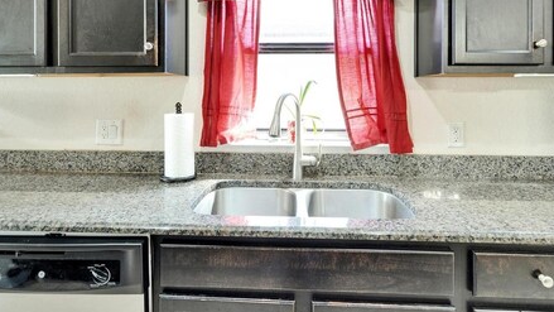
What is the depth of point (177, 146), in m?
1.588
